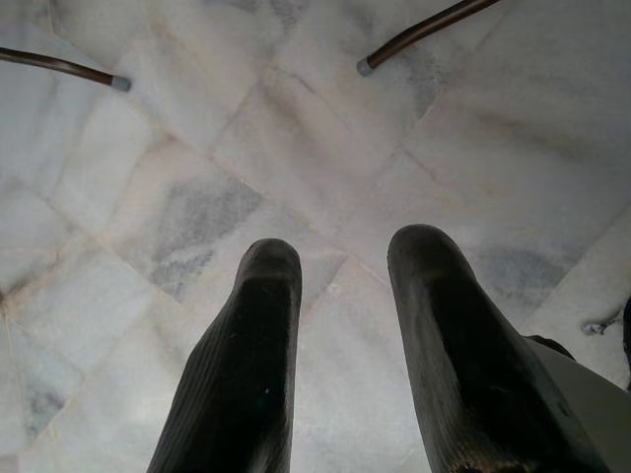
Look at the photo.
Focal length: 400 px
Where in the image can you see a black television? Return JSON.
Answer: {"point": null}
Tell me how far it is between the pale tiled floor located at (296, 127) and point (156, 192). Report lengths in metres. Return JSON.
Answer: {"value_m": 0.283}
